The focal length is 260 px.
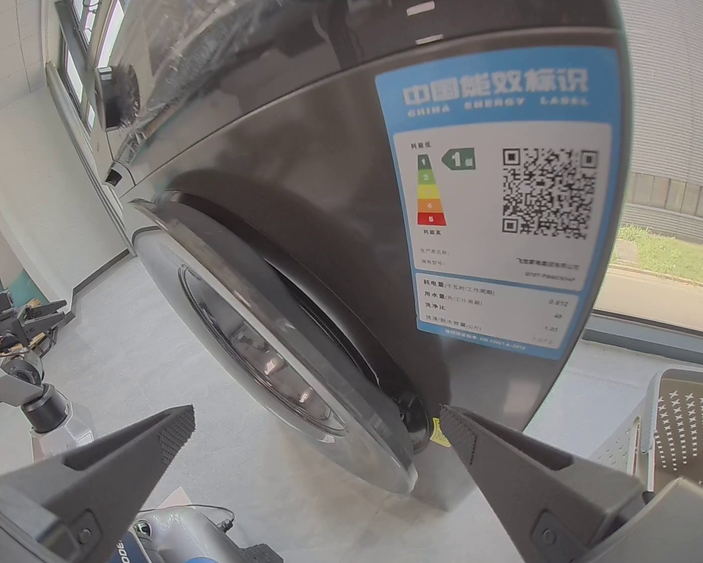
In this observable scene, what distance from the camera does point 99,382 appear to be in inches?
38.91

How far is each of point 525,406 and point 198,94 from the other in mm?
232

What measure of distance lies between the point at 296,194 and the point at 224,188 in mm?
59

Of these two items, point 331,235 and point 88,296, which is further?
point 88,296

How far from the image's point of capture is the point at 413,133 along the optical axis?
7.4 cm

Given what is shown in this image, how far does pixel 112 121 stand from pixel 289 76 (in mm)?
197

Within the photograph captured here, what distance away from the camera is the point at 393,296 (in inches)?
4.98

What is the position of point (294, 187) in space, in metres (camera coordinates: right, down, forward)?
(-0.025, -0.043, 0.113)

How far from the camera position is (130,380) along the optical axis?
97.2 centimetres

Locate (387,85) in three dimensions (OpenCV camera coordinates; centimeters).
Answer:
(1.2, -5.8, 6.7)

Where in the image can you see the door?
(269, 343)

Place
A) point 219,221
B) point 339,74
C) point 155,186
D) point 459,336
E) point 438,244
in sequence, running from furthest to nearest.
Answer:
point 155,186, point 219,221, point 459,336, point 438,244, point 339,74

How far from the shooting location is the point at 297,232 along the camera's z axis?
133 millimetres

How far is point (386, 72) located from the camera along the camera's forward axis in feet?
0.210

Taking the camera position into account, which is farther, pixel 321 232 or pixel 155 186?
pixel 155 186

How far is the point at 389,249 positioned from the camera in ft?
0.359

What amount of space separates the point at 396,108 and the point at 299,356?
0.109 m

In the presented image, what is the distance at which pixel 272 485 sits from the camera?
1.861 feet
